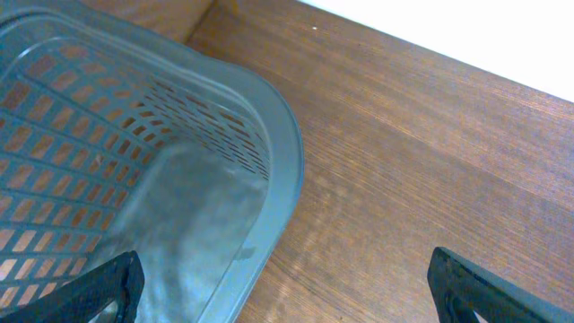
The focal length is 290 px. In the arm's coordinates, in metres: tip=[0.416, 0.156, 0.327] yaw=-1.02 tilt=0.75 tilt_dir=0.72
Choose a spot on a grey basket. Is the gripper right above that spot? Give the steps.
Grey basket: pixel (112, 94)
Where the gripper would land: (324, 252)
Offset right in the picture ≈ -0.239 m
Offset up in the picture ≈ 0.178 m
Picture right, in the arm's axes = (cos(yaw), sin(yaw)) = (cos(-1.02), sin(-1.02)) = (0.523, -0.852)
Picture up, in the arm's axes = (-sin(yaw), cos(yaw)) = (0.852, 0.523)
Move = offset right · picture right + offset up · picture up = -0.239 · (0.523, -0.852) + 0.178 · (0.852, 0.523) = (0.027, 0.297) m
New position = tip + move = (0.416, 0.156) + (0.027, 0.297) = (0.443, 0.453) m
Length of the move = √(0.027² + 0.297²) = 0.298 m
Lined up (within 0.02 m)? 0.298 ≥ 0.02, so no
